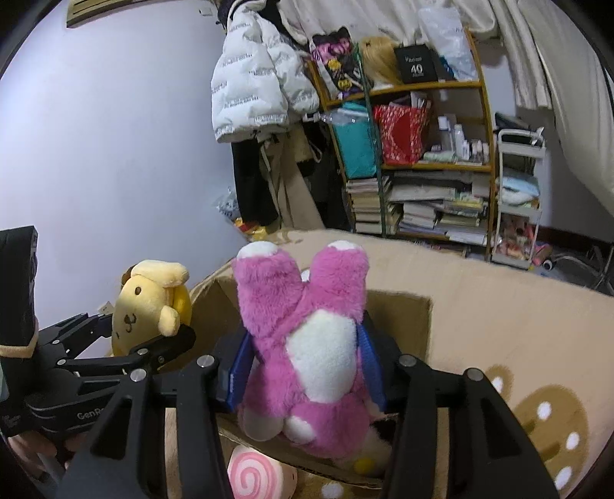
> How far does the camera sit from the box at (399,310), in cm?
18.6
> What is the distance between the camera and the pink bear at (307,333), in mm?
95
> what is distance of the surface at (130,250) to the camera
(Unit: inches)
38.0
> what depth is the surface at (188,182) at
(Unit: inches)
43.9
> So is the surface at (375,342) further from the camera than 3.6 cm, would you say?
Yes.
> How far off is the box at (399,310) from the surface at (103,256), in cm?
128.5
